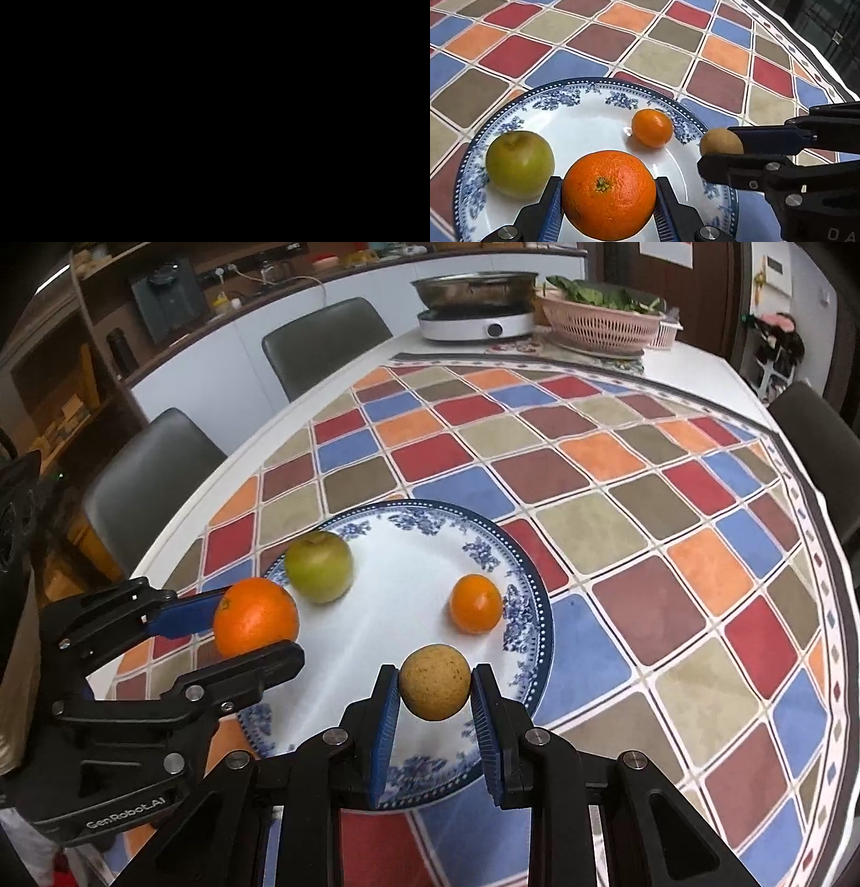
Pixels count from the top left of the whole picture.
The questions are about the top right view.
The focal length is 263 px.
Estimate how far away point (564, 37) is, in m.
0.318
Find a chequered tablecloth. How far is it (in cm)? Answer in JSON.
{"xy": [602, 40], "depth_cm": 32.0}
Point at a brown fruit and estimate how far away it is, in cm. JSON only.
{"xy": [720, 141], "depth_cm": 13.8}
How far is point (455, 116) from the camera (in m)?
0.228
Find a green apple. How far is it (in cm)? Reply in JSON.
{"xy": [519, 163], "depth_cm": 16.0}
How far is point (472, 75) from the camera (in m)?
0.266
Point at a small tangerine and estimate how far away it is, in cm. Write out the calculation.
Pixel: (652, 128)
Edge pixels: (634, 114), (669, 141)
Size in pixels = √((669 − 634)² + (141 − 114)²) = 44 px
Real size ≈ 3.5 cm
Distance = focal length × real size ÷ size in pixels = 263 × 3.5 ÷ 44 = 20.9 cm
